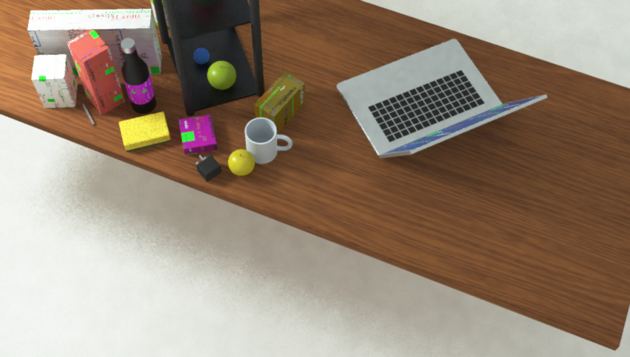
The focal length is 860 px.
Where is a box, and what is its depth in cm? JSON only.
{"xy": [281, 100], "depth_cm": 201.3}
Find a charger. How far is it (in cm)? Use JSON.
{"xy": [208, 167], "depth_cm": 197.8}
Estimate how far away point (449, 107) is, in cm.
209.6
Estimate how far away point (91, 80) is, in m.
1.966
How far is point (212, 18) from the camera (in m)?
1.886
